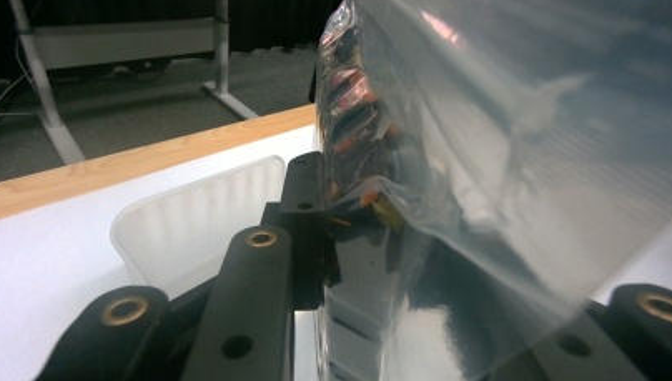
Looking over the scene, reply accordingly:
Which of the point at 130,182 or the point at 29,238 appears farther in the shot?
the point at 130,182

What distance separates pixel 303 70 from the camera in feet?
7.956

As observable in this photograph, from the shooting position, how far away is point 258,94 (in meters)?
2.017

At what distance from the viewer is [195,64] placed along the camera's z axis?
7.124 feet

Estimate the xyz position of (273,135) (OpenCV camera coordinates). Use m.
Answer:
(-0.080, -0.070, 0.460)

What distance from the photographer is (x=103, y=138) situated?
145.2cm

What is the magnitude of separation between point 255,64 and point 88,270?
2.292 m

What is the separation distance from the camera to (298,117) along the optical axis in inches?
20.83

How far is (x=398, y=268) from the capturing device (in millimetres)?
76

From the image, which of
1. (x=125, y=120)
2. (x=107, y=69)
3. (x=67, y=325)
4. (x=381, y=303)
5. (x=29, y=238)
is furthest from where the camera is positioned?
(x=107, y=69)

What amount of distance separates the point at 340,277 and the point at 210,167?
333 millimetres

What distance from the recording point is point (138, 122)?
159.0 cm

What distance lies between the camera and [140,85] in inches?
72.67

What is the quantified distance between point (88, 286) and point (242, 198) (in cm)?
12.7

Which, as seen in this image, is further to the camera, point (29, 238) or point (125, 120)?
point (125, 120)

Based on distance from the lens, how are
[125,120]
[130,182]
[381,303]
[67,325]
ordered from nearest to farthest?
[381,303] → [67,325] → [130,182] → [125,120]

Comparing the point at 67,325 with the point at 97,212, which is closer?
the point at 67,325

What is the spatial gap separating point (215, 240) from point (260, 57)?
8.071 ft

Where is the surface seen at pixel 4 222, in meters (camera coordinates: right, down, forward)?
(-0.263, 0.025, 0.280)

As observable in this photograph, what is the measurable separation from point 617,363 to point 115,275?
29.7 cm

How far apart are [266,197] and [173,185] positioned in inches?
5.46

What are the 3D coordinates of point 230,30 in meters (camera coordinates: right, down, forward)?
(-0.650, -0.983, 2.216)

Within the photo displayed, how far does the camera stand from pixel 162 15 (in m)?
1.800
